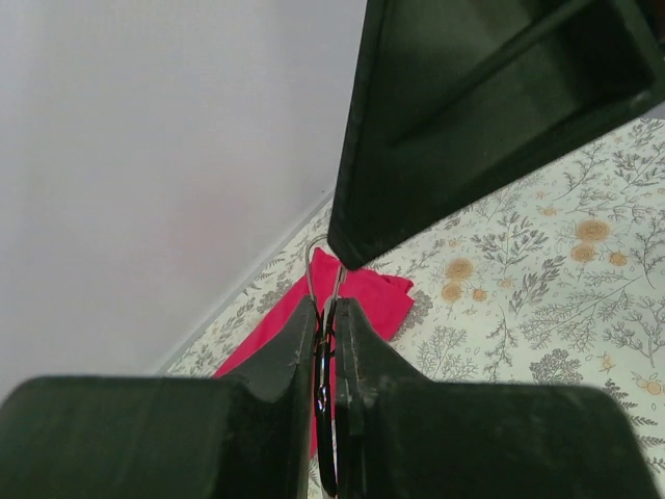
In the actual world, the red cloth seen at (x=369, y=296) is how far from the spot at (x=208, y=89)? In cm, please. roughly 41.2 cm
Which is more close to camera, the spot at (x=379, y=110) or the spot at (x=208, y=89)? the spot at (x=379, y=110)
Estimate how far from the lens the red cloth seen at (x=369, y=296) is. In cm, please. roughly 60.6 cm
